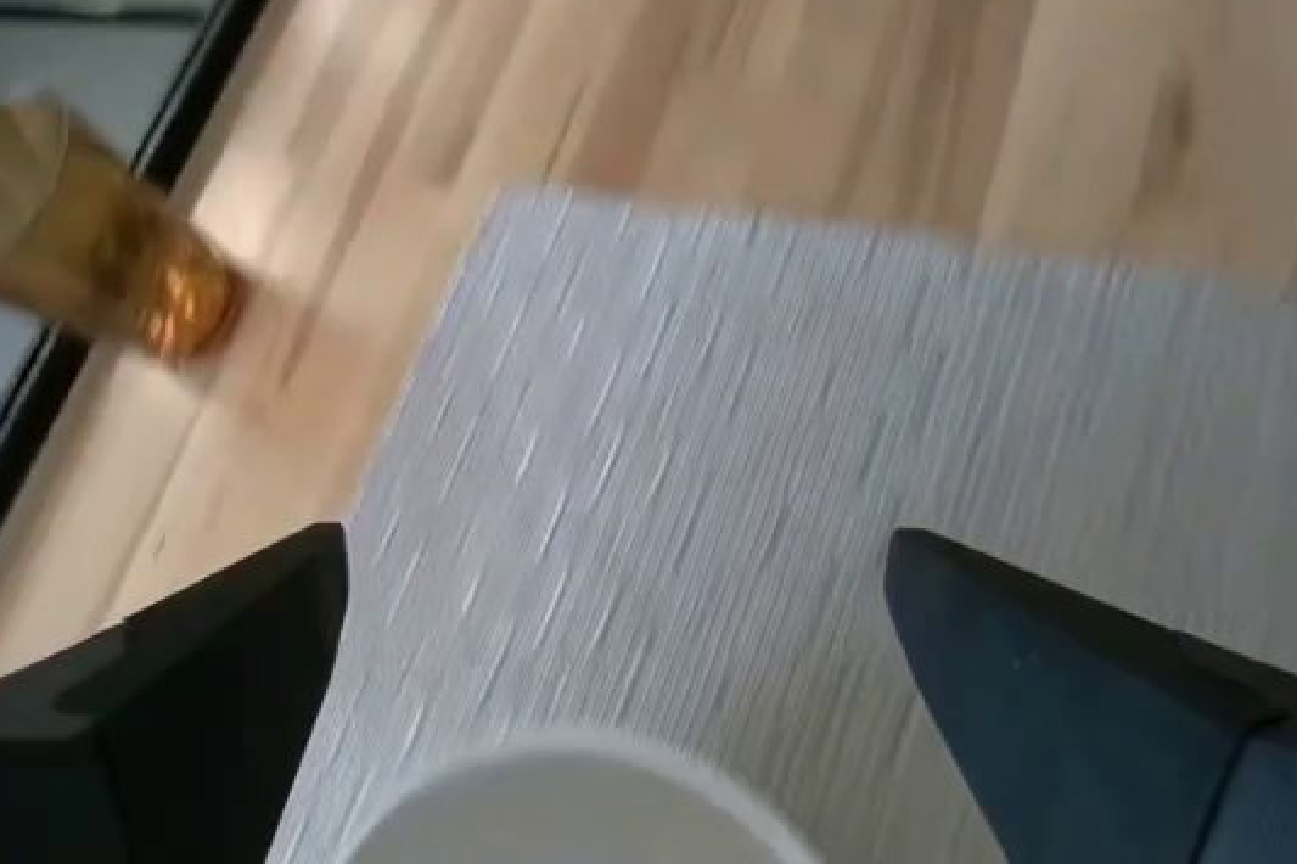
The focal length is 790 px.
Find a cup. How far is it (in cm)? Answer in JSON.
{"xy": [37, 222], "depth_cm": 31.7}
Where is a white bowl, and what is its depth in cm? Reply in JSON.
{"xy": [563, 799], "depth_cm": 23.7}
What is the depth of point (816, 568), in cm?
27.2
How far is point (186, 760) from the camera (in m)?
0.069
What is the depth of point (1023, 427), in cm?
26.4
